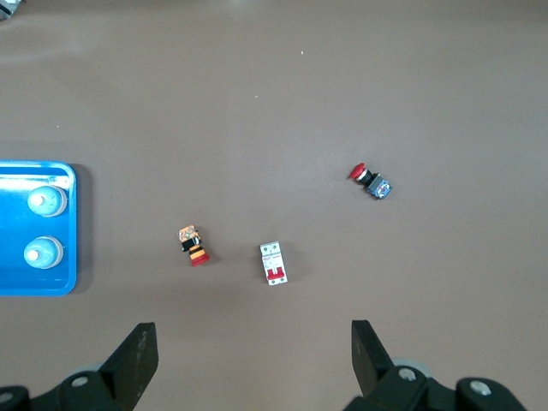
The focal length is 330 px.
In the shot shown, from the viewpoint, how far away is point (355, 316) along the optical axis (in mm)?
678

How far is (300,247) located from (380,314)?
216 mm

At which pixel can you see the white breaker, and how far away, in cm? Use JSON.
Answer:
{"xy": [274, 263], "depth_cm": 60.8}

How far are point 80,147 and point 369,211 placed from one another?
0.599m

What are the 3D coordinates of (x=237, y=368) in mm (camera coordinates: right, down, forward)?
(-79, 334, 680)

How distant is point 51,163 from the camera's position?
0.633m

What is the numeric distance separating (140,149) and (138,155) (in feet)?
0.043

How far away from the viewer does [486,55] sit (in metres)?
0.664

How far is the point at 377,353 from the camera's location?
0.117 meters

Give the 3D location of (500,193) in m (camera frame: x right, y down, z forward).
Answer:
(0.460, -0.027, 0.673)

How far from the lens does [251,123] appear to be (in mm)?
667

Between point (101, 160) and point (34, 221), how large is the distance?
185 millimetres

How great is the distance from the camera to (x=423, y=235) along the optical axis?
67.5 centimetres

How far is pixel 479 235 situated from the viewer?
675 mm

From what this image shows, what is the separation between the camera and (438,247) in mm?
675
